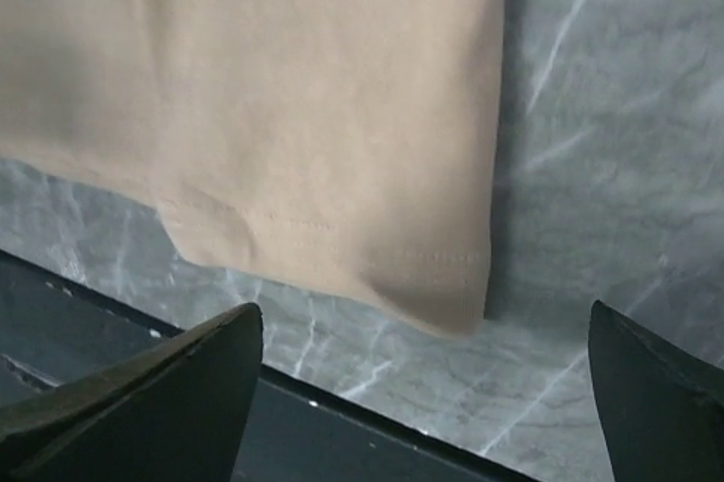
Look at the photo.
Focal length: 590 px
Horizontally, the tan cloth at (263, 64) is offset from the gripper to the left.
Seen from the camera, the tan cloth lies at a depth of 0.160 metres.
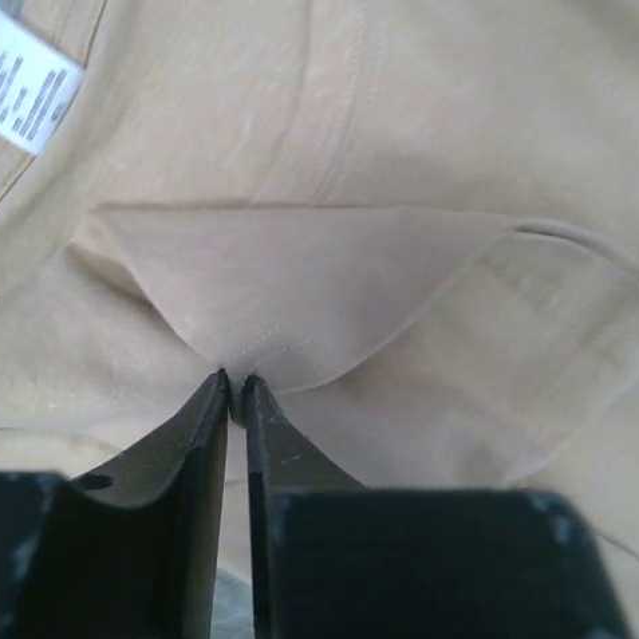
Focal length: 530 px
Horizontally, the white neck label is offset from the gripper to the left.
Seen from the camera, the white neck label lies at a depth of 0.162 metres.
